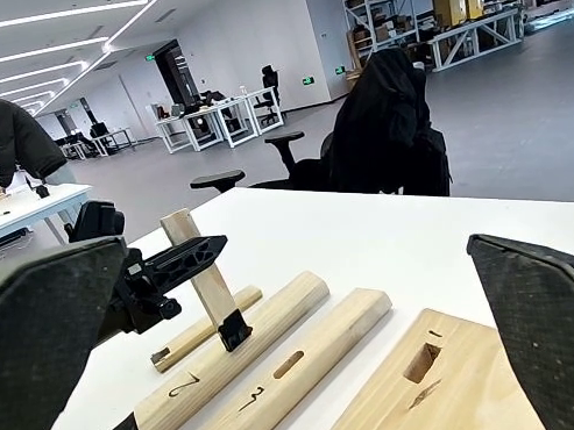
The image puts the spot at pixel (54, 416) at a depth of seven centimetres.
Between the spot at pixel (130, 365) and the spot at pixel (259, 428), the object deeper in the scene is the spot at pixel (130, 365).
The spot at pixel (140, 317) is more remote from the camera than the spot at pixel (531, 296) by twenty-one centimetres.
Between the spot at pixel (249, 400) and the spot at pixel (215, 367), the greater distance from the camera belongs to the spot at pixel (215, 367).
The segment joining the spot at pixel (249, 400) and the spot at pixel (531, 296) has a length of twenty-five centimetres.
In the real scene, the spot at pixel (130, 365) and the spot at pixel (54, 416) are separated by thirty-seven centimetres, point to point.
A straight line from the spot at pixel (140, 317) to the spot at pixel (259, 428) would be twelve centimetres long.
